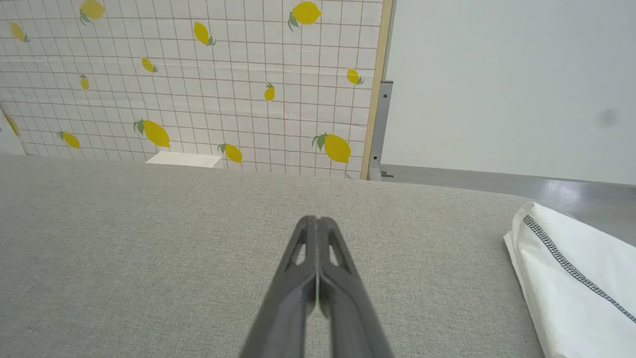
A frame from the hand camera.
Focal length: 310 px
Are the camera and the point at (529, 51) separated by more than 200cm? No.
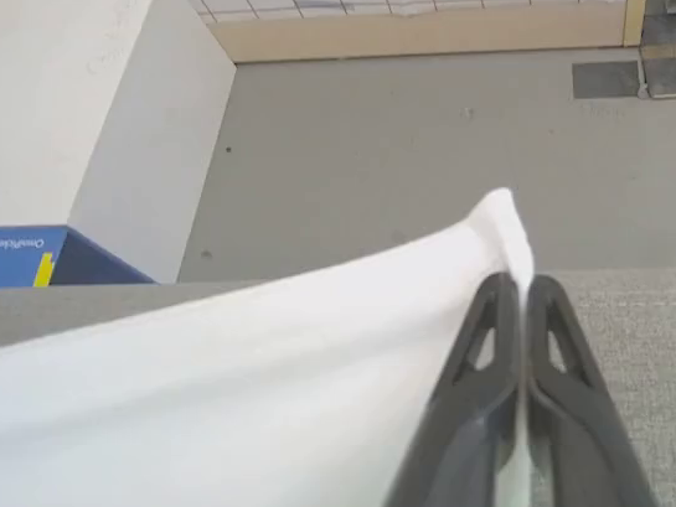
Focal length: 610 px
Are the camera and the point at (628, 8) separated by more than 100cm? No.
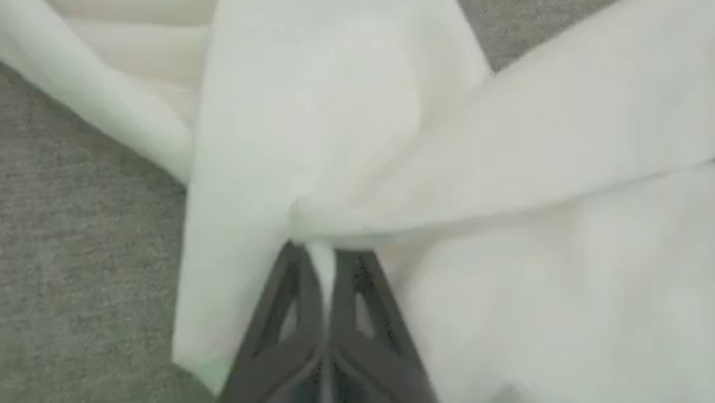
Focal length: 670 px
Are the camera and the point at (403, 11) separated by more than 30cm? No.
